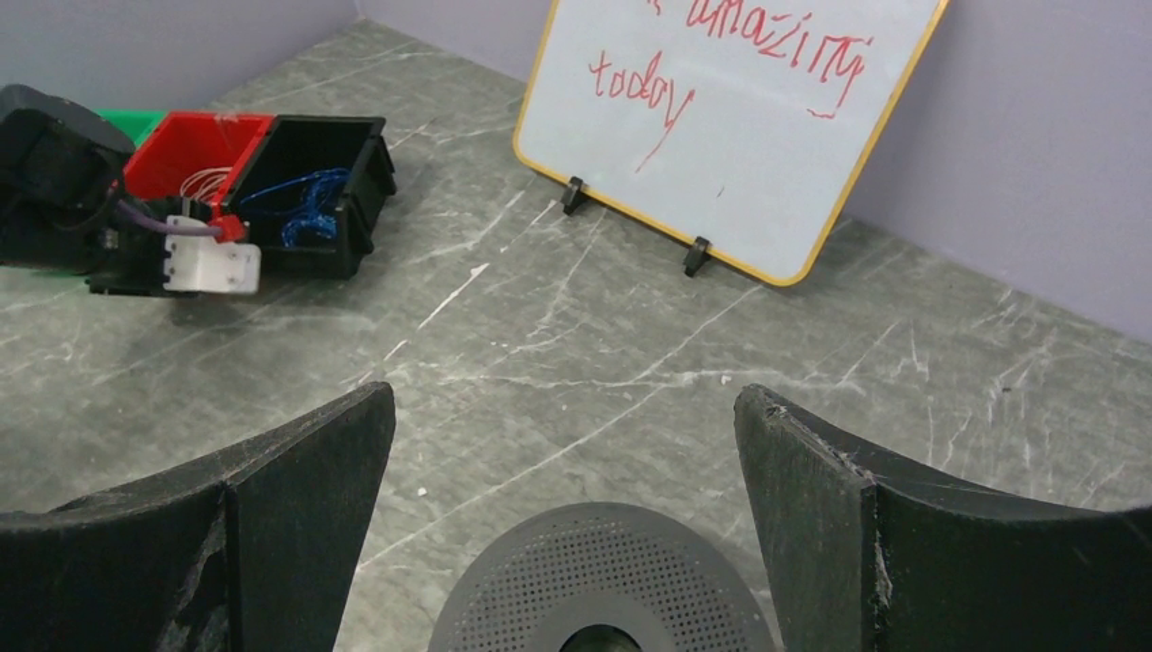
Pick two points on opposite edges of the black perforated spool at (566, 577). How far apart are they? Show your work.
True size ≈ 16.6 cm
Opposite edges: (463, 577), (738, 577)
Size in pixels = 738 - 463 = 275 px
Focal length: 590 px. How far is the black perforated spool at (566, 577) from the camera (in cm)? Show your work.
Depth = focal length × true size / size in pixels = 590 × 16.6 / 275 = 35.6 cm
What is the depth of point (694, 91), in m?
0.548
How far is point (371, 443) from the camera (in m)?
0.133
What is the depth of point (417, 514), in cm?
44.7
